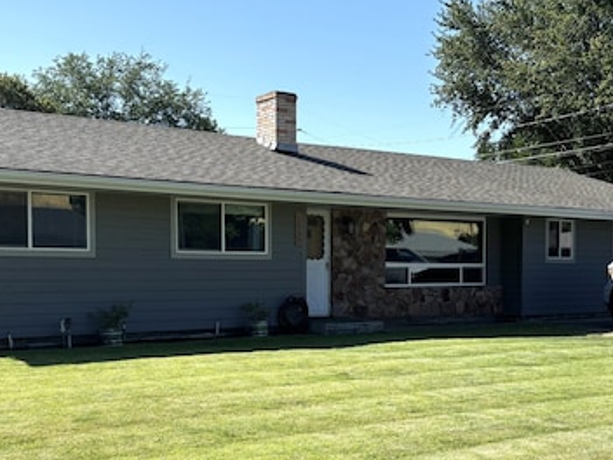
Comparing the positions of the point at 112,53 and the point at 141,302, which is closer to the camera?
the point at 141,302

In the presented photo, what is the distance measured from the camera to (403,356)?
9.75 metres

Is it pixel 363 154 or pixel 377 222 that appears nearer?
pixel 377 222

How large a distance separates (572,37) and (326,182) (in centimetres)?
2260

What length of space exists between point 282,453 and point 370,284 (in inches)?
411

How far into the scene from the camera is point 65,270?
11.3 m

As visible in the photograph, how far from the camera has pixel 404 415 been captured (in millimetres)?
6003

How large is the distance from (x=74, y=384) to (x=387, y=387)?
10.1 feet

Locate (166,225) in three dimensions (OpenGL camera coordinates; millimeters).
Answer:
(-2243, 62, -12266)

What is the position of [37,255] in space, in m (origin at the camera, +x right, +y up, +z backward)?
(-3.92, -0.37, -11.08)

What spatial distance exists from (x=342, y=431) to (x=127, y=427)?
5.10 feet

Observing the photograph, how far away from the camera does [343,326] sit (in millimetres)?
13219

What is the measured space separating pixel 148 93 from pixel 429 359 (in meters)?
41.5

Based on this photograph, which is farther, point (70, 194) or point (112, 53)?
point (112, 53)

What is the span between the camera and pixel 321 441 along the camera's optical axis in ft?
16.7

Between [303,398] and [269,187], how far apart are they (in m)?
6.36

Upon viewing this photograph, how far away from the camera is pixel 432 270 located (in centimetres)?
1603

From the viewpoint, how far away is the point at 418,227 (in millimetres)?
15835

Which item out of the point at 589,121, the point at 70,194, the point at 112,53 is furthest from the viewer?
the point at 112,53

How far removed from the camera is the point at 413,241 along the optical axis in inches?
620

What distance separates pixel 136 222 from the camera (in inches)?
471

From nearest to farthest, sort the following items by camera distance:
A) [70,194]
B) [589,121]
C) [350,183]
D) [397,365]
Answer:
[397,365] → [70,194] → [350,183] → [589,121]

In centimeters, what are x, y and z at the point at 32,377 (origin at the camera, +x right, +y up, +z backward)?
(-288, -154, -787)
